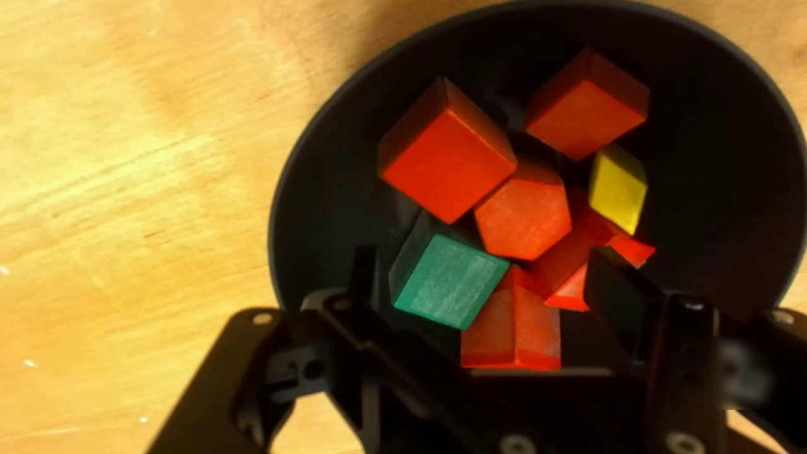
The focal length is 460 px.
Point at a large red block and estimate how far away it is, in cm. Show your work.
Location: (449, 164)
Endpoints: (402, 117), (486, 194)
Apparent size = sqrt((486 - 402)^2 + (194 - 117)^2) = 114 px
Real size: about 4.3 cm
Distance from the camera = focal length * real size / apparent size = 460 * 4.3 / 114 = 17.4 cm
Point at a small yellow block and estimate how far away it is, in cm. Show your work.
Location: (620, 189)
Endpoints: (589, 181), (645, 195)
Apparent size = sqrt((645 - 589)^2 + (195 - 181)^2) = 58 px
Real size: about 2.3 cm
Distance from the camera = focal length * real size / apparent size = 460 * 2.3 / 58 = 18.2 cm
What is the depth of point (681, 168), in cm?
17.7
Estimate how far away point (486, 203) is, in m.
0.177
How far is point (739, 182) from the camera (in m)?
0.161
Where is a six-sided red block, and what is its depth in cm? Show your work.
Location: (525, 217)
Endpoints: (492, 253), (560, 177)
Apparent size = sqrt((560 - 492)^2 + (253 - 177)^2) = 102 px
Real size: about 4.0 cm
Distance from the camera = focal length * real size / apparent size = 460 * 4.0 / 102 = 18.0 cm
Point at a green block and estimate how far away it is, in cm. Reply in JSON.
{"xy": [450, 282], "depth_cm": 19.4}
